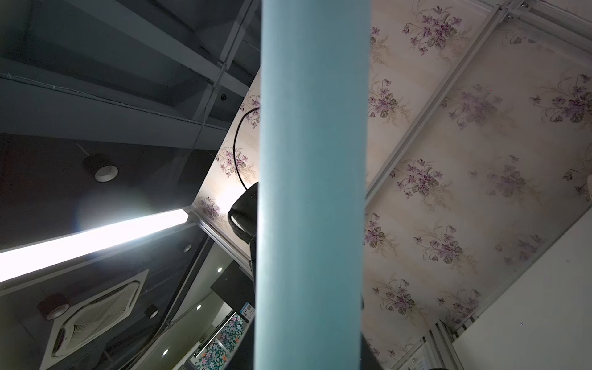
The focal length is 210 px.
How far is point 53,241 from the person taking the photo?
477 mm

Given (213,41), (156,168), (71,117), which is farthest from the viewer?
(156,168)

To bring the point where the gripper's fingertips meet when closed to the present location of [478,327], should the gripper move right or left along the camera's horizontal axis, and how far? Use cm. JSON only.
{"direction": "right", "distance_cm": 44.5}

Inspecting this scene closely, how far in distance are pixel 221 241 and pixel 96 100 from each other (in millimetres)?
1744

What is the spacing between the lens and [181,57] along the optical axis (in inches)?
78.76

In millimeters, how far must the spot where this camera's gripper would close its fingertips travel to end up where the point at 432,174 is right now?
667

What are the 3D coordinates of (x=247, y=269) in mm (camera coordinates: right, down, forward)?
(-192, 304, 793)

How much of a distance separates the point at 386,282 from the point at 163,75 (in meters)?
2.908

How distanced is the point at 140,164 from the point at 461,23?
10.396 feet

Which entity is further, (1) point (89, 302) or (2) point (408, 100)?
(1) point (89, 302)

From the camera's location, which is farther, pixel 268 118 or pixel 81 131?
pixel 81 131

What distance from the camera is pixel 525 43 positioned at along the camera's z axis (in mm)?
532

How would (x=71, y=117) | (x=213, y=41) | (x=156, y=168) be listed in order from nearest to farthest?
(x=71, y=117), (x=213, y=41), (x=156, y=168)

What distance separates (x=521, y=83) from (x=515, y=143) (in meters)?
0.145

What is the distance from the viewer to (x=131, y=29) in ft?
5.198

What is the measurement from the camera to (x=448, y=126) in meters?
0.601

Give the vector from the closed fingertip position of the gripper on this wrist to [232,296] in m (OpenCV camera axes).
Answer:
(-0.279, 0.400, 0.790)

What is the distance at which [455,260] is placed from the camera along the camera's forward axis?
2.024 ft

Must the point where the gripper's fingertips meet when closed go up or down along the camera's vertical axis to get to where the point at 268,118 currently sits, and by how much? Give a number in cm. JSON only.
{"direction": "up", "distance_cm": 7.1}

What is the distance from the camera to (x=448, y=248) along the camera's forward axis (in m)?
0.621

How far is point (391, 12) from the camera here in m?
0.615

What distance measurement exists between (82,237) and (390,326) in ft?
3.015

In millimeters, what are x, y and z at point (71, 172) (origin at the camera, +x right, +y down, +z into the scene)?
(-2161, -96, 1972)

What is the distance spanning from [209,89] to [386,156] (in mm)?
2521

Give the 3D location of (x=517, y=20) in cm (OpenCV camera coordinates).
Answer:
(55.5, -38.6, 52.3)

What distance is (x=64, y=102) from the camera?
4.878 ft

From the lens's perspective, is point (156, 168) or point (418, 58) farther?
point (156, 168)
